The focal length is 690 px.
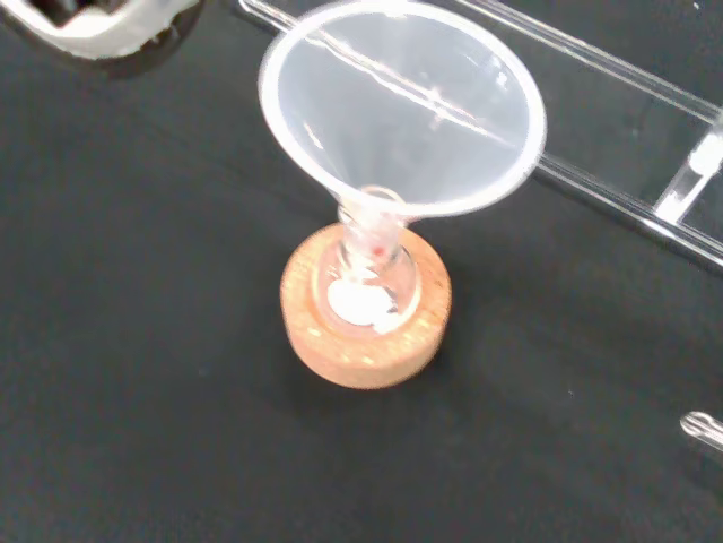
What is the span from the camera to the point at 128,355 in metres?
0.331

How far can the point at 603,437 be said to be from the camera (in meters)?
0.319

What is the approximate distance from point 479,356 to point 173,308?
153 millimetres

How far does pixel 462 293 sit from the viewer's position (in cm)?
35.4

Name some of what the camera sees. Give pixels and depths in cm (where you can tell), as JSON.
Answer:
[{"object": "clear funnel", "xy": [402, 110]}, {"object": "small round-bottom flask", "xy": [364, 282], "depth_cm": 30.0}, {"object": "cork ring stand", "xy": [364, 328]}]

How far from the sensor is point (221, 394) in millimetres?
323

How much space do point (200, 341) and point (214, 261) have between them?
45 mm

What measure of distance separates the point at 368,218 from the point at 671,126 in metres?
0.253

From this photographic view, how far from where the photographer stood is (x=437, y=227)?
1.224 feet

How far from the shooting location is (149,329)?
0.338 metres

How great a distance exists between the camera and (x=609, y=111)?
41.6cm

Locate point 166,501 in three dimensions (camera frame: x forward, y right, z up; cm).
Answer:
(29.9, -8.5, -9.9)

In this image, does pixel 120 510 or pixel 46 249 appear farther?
pixel 46 249

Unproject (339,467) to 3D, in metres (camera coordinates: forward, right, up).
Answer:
(0.308, -0.011, -0.087)

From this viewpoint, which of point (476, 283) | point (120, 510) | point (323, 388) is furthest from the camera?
point (476, 283)

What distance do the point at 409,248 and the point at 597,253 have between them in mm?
110

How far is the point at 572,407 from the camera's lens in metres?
0.326

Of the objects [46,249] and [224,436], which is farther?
[46,249]
